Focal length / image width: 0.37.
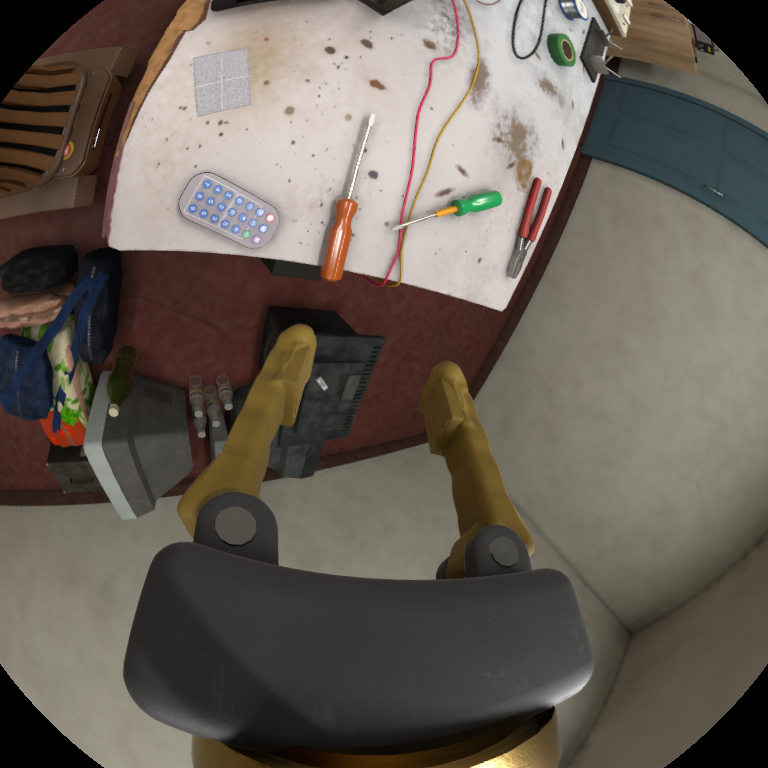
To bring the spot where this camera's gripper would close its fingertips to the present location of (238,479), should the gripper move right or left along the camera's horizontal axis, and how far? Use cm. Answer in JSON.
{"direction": "left", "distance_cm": 2.9}

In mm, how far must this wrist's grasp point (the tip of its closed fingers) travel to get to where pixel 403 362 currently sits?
1518

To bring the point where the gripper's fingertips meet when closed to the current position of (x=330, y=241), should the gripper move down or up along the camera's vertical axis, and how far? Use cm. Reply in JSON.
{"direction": "up", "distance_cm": 12.0}

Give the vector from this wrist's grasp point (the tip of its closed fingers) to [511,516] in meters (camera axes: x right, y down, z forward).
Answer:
(0.044, 0.046, -0.062)

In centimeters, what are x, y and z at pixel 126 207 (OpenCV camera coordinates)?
(-19.1, -13.1, 12.1)

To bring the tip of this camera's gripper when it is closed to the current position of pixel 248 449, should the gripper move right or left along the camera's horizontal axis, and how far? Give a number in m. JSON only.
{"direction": "left", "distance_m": 0.029}

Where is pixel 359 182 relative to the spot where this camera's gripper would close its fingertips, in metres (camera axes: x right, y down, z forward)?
(-0.016, -0.178, 0.081)

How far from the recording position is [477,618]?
0.035 metres

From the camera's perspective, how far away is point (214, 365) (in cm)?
100.0

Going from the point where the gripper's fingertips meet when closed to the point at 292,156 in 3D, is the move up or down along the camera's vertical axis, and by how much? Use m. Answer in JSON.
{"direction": "up", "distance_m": 0.177}

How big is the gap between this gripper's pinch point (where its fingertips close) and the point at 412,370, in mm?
1616

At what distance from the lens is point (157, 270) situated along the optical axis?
66.5cm

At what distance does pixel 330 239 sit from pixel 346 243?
0.015 m

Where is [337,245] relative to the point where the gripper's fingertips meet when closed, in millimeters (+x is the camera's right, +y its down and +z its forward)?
(-35, -117, 96)

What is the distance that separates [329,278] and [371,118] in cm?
15.6

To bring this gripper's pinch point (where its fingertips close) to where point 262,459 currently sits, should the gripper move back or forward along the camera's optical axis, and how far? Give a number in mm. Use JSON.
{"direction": "back", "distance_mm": 63}

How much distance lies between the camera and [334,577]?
0.129 feet

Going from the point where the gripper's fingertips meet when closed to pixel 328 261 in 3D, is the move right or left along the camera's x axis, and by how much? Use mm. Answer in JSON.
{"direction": "left", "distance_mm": 44}

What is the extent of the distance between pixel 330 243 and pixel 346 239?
15 millimetres

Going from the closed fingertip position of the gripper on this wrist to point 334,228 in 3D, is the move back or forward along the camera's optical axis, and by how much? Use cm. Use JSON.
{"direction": "forward", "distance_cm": 8.8}
